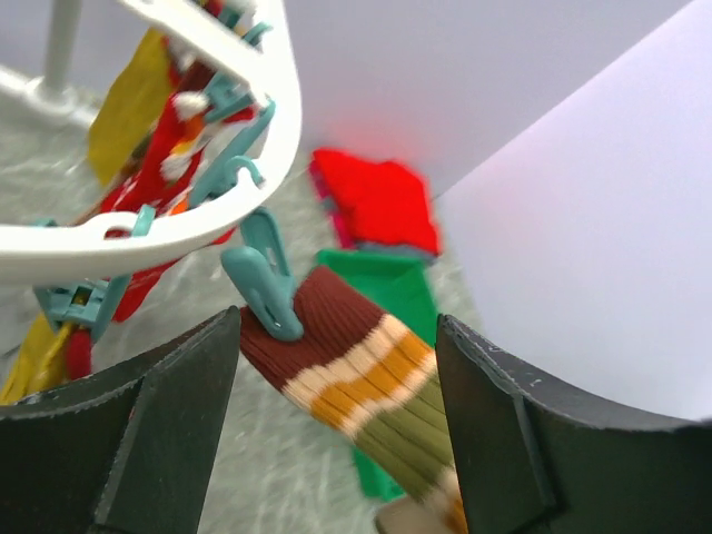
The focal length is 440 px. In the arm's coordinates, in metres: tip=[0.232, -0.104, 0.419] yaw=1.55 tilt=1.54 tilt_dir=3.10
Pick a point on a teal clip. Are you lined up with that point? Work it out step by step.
Teal clip: at (265, 284)
Going straight down, the gripper lands at: (273, 364)
Error right in the picture ≈ -0.021 m
Error up in the picture ≈ 0.017 m
Picture right, in the arm's axes = (cos(yaw), sin(yaw)) = (cos(1.55), sin(1.55)) = (0.021, 1.000)
Picture up, in the arm's axes = (-sin(yaw), cos(yaw)) = (-1.000, 0.021)
Move = error right · picture right + error up · picture up = -0.021 · (0.021, 1.000) + 0.017 · (-1.000, 0.021) = (-0.017, -0.021) m
Target = tip + move = (0.232, -0.104) + (-0.017, -0.021) = (0.215, -0.125) m
Distance to move = √((-0.017)² + (-0.021)²) = 0.027 m
Lined up (within 0.02 m)? 0.027 ≥ 0.02, so no
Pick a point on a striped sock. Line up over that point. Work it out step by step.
Striped sock: at (367, 389)
Going straight down, the gripper lands at: (273, 364)
Error right in the picture ≈ 0.034 m
Error up in the picture ≈ -0.007 m
Picture right, in the arm's axes = (cos(yaw), sin(yaw)) = (cos(1.55), sin(1.55)) = (0.021, 1.000)
Picture up, in the arm's axes = (-sin(yaw), cos(yaw)) = (-1.000, 0.021)
Move = error right · picture right + error up · picture up = 0.034 · (0.021, 1.000) + (-0.007) · (-1.000, 0.021) = (0.008, 0.034) m
Target = tip + move = (0.232, -0.104) + (0.008, 0.034) = (0.240, -0.070) m
Distance to move = √(0.008² + 0.034²) = 0.035 m
Already lined up (within 0.02 m)? 0.035 ≥ 0.02, so no
